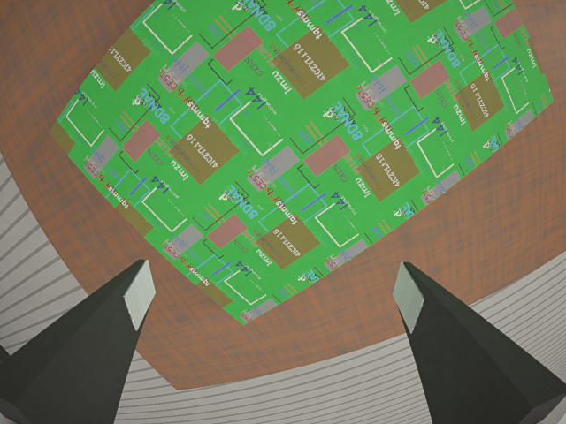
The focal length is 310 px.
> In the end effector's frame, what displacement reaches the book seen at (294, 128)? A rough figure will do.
Right 0 inches, up 2 inches, forward 2 inches.
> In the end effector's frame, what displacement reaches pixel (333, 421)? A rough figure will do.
Right 3 inches, down 10 inches, forward 3 inches.
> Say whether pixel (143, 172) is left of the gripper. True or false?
True.
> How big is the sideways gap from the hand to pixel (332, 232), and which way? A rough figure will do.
Right 1 inch.
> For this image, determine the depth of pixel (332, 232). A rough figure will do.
6 inches.
